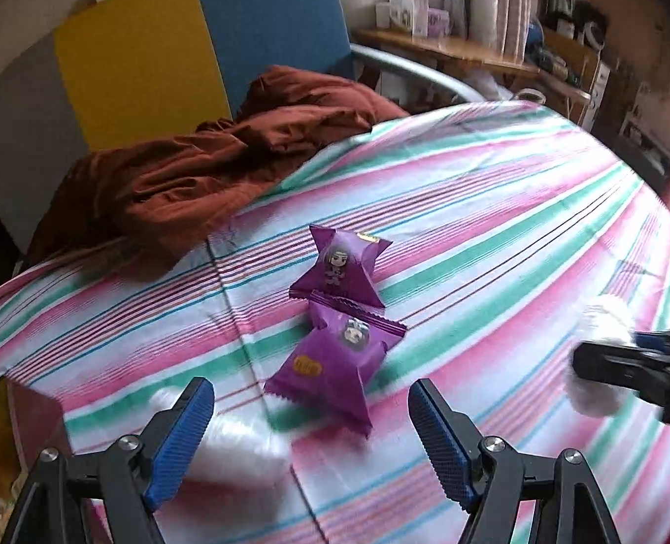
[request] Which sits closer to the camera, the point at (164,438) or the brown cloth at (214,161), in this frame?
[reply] point at (164,438)
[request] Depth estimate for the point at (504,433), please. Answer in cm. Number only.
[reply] 13.7
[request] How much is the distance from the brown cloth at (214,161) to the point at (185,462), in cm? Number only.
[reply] 23.2
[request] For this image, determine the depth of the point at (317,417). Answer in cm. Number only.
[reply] 14.6
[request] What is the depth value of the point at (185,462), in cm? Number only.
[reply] 7.5
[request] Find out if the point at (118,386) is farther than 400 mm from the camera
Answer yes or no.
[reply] no
